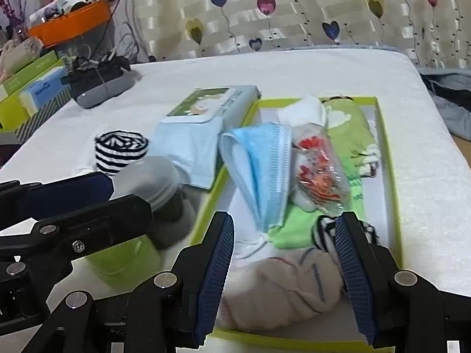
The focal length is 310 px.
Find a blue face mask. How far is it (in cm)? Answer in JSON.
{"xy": [257, 154], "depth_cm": 23.4}
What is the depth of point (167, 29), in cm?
73.3
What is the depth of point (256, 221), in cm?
23.7
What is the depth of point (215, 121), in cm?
30.1
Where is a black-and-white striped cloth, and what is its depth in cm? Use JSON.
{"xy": [118, 149], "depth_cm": 34.7}
